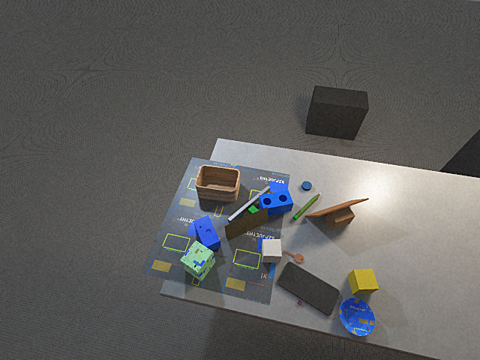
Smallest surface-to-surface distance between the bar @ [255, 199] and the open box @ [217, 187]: 4 cm
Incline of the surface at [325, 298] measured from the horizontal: 0°
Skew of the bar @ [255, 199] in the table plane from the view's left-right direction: 43°
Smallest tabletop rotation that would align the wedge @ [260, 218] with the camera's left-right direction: 27°
